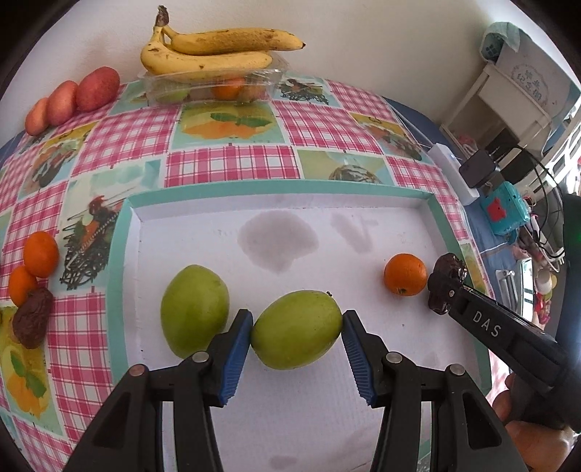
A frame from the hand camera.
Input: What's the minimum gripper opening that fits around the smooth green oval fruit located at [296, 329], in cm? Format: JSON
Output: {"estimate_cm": 5}
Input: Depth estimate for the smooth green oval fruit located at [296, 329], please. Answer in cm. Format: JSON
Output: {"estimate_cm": 10}
